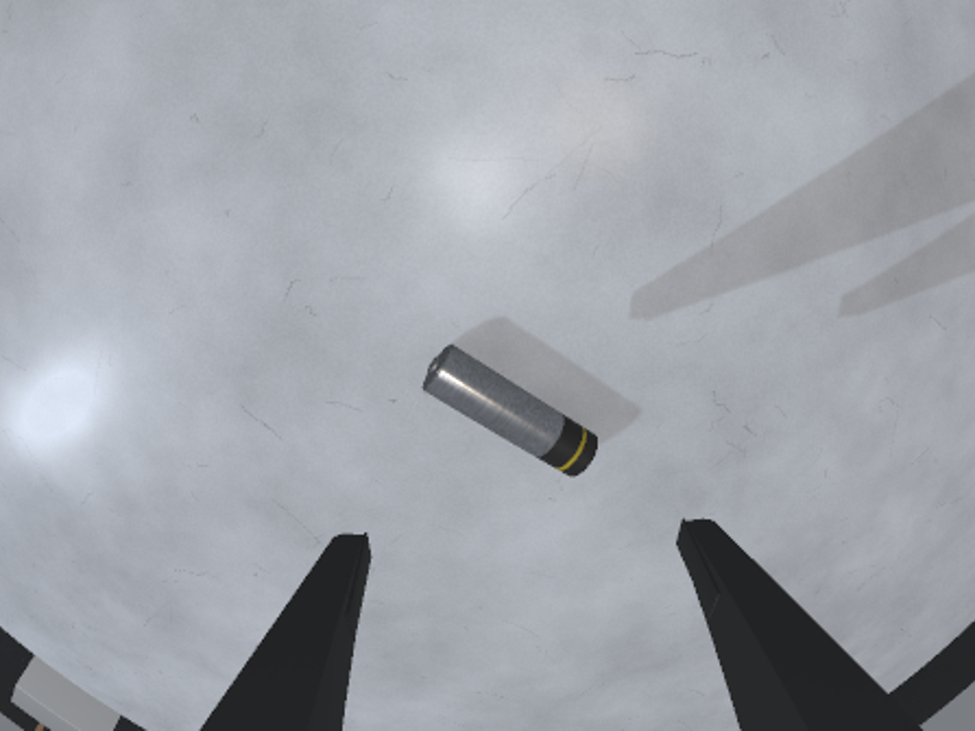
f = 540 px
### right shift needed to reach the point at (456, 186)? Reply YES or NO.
NO

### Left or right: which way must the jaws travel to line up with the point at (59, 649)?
Easy: left.

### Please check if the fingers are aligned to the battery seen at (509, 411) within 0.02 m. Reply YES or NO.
YES

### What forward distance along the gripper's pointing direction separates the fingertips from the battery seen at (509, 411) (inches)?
The battery seen at (509, 411) is 1.6 in ahead.

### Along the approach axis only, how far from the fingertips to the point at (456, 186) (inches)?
Roughly 2.2 in.

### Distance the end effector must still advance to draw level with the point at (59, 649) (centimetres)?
Approximately 5.3 cm.

